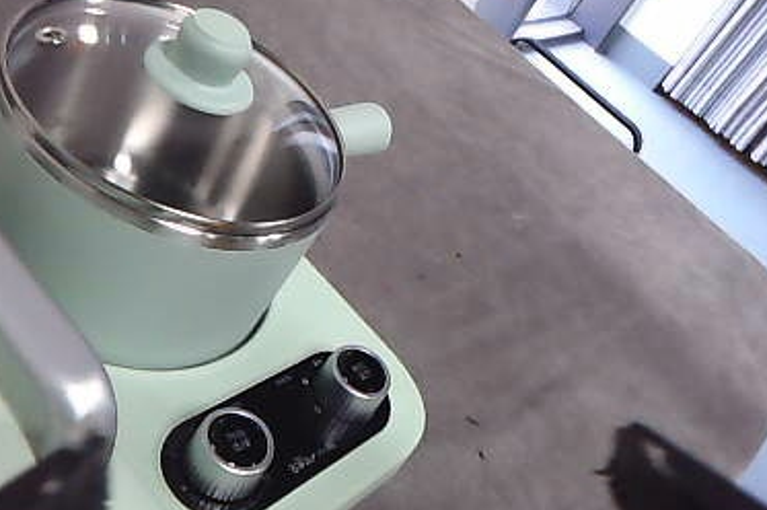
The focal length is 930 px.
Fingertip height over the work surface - 284 mm
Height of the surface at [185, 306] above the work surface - 99 mm
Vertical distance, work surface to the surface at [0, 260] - 126 mm
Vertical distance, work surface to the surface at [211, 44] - 180 mm
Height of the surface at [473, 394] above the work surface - 0 mm
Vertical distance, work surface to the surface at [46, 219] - 114 mm
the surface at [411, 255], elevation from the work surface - 0 mm
